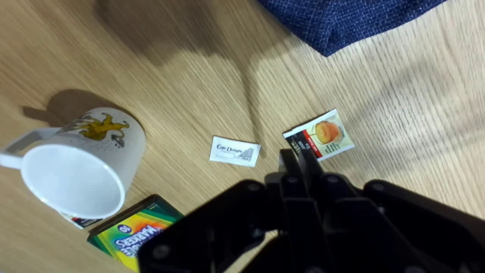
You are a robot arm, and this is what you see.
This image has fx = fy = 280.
Operator: Camera distance of the mug located at (100, 138) (m)?
Robot: 0.260
Operator: Distance of the tea packet located at (328, 133) from the lens (m)?
Robot: 0.309
Operator: How long does the small white packet located at (235, 151) measure from end to end (m)?
Robot: 0.058
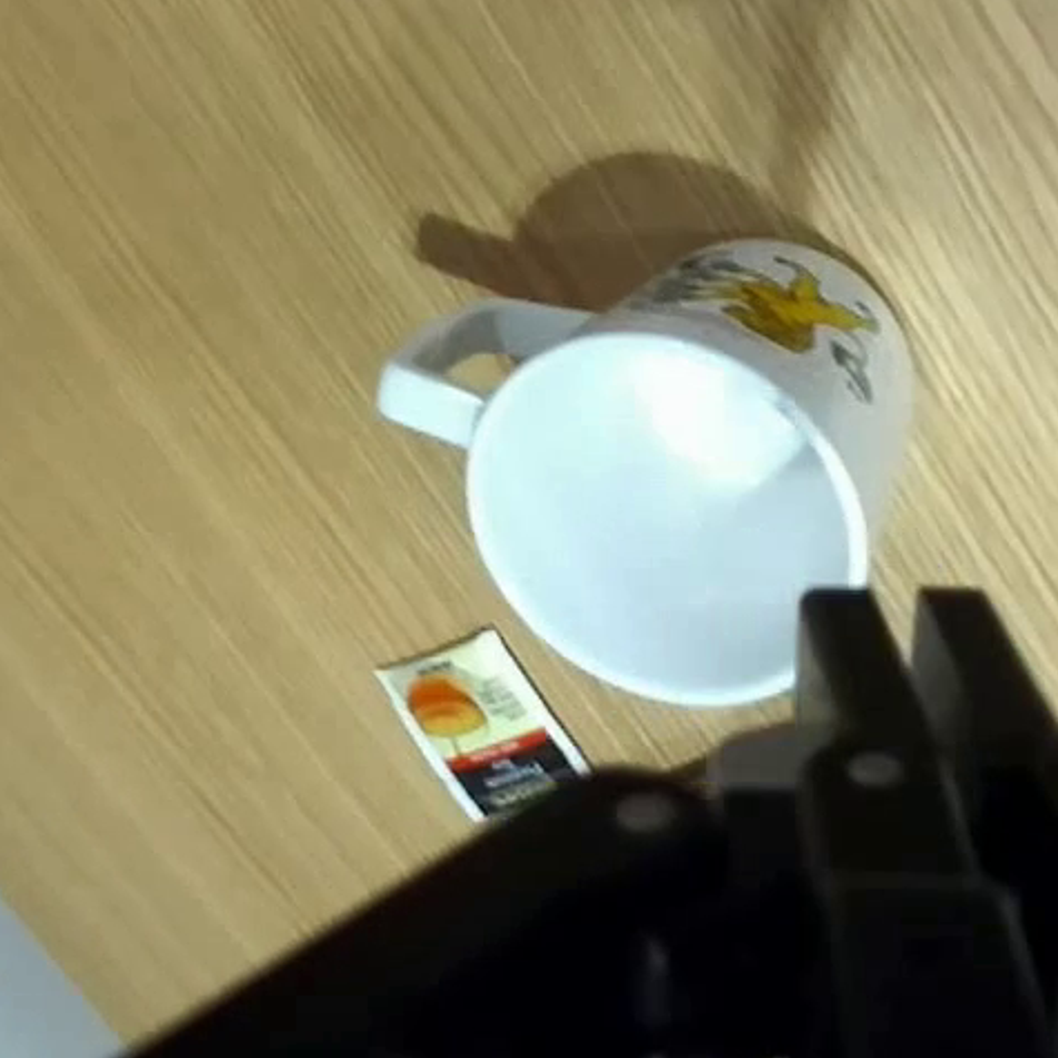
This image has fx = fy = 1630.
Operator: Camera distance of the mug located at (673, 540) (m)?
Robot: 0.411
